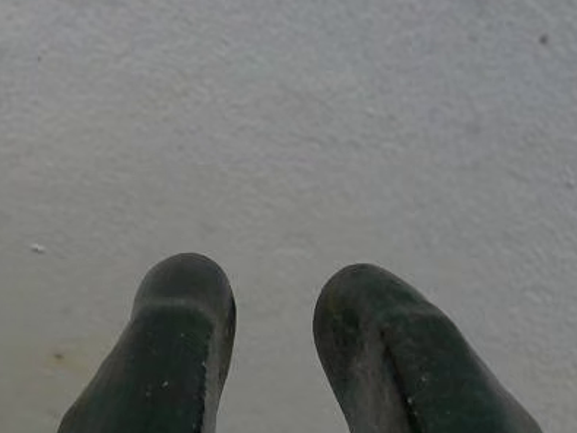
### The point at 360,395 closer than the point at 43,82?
Yes

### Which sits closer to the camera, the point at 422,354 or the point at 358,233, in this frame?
point at 422,354

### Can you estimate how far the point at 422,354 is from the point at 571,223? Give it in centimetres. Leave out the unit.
15.6

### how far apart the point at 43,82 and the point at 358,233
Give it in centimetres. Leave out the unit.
13.4

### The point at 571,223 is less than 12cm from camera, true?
No

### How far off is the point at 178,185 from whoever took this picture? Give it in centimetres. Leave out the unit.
23.4

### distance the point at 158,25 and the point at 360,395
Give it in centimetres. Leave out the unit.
16.4

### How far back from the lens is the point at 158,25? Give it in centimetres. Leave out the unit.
20.7

